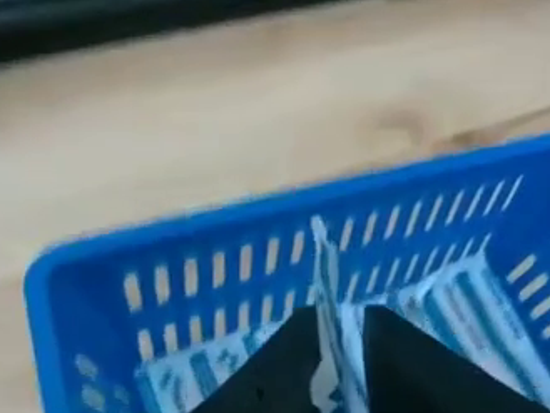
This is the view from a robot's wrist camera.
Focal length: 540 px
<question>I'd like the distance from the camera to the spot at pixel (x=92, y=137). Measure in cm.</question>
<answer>Around 21.2 cm</answer>
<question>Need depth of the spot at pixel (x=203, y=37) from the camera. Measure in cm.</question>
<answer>Around 25.3 cm</answer>
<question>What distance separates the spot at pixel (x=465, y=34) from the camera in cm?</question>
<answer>Around 27.8 cm</answer>
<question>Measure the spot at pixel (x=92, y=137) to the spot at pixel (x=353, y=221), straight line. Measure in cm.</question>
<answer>Around 11.9 cm</answer>
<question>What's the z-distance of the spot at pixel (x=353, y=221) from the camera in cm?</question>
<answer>Around 14.2 cm</answer>
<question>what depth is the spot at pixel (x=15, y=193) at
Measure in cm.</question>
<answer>Around 19.4 cm</answer>
